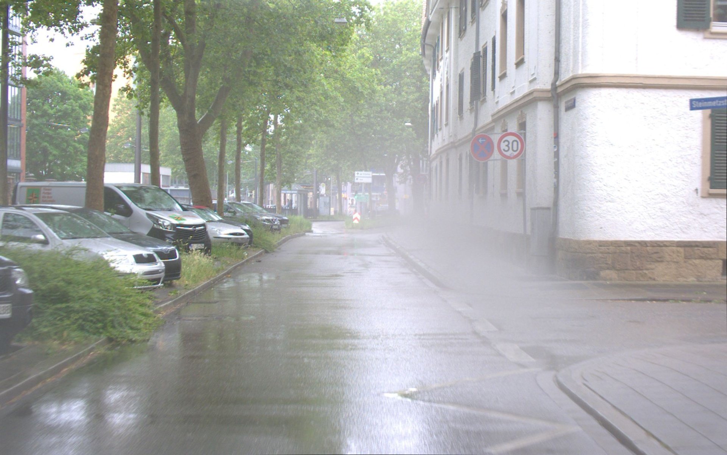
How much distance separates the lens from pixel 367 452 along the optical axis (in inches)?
313

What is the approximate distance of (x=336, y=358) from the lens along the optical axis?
13049mm

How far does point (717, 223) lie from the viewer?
79.6 ft

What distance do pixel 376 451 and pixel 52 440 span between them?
6.94 feet

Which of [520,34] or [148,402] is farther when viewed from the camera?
[520,34]

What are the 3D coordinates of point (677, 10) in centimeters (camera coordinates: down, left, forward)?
(-391, -588, 2409)

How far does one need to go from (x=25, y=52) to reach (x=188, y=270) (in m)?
28.8

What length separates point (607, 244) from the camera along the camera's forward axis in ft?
78.8

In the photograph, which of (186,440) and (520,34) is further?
(520,34)

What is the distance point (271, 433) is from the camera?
8.56 metres

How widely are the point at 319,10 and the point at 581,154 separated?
21926 millimetres

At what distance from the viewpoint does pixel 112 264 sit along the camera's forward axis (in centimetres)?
1602

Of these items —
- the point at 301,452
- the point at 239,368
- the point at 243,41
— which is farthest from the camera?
the point at 243,41

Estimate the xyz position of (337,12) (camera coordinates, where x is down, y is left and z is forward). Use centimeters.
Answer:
(-872, 96, 5416)

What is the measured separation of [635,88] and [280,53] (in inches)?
952

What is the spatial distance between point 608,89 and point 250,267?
438 inches

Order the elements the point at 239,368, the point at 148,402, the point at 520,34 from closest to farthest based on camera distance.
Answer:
the point at 148,402, the point at 239,368, the point at 520,34

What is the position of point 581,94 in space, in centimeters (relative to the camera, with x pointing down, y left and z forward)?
(-245, -426, 2506)

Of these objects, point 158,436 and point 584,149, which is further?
point 584,149

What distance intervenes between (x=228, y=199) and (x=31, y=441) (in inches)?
1775

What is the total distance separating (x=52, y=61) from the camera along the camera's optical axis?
156ft

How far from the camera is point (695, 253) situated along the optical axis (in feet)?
79.2

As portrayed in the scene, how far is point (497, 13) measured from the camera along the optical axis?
40.3 metres
